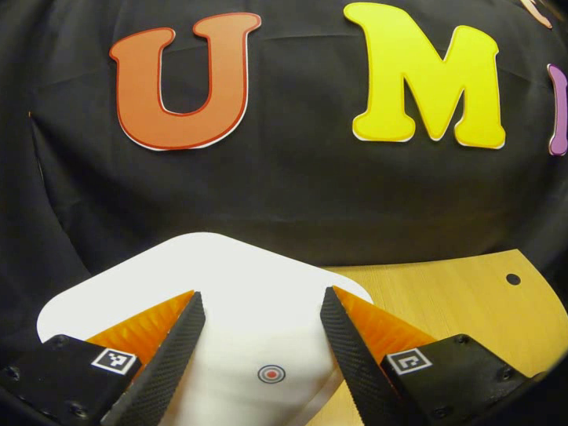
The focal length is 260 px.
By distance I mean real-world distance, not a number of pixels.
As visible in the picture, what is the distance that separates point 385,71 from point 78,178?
2.177 feet

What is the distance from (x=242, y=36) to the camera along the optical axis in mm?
311

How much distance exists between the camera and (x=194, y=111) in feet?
1.211

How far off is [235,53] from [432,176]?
412 mm

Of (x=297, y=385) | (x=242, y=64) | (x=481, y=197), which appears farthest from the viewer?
(x=481, y=197)

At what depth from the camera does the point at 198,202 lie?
452 mm

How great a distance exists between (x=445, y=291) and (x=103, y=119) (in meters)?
0.820

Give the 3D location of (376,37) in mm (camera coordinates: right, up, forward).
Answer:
(155, 311, 284)

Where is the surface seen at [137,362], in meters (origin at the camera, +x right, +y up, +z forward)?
(-0.053, -0.064, 0.066)

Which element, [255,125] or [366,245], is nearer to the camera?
[255,125]

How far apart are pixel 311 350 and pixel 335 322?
0.027m

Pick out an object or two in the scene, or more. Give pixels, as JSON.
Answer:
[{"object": "white bin lid", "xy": [239, 281]}]

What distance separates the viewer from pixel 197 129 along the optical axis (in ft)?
1.253

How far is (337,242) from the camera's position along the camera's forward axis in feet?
1.610

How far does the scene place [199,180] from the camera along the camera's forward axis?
430mm

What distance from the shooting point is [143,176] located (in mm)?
429

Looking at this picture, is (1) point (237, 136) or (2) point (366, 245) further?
(2) point (366, 245)

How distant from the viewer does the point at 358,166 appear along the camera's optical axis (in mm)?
394
